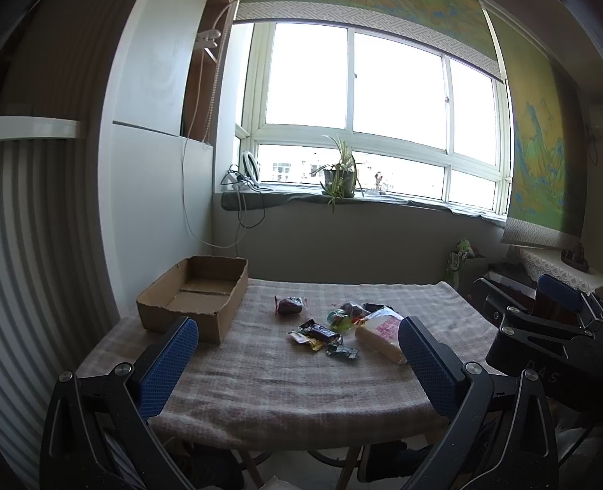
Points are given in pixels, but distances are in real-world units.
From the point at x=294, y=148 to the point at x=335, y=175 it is 91 centimeters.
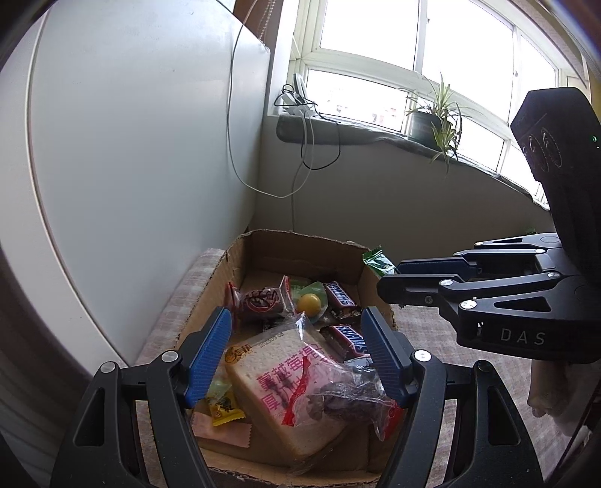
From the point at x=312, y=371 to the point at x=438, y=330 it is 22 centimeters.
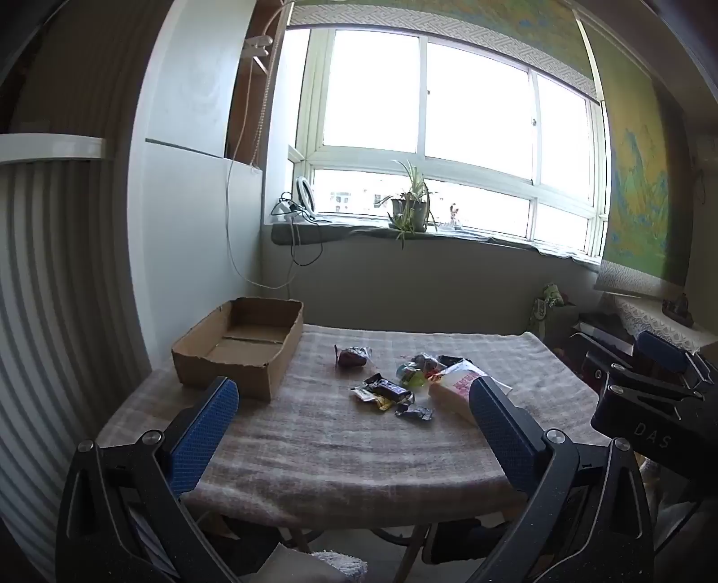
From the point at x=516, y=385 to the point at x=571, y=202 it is 202 centimeters.
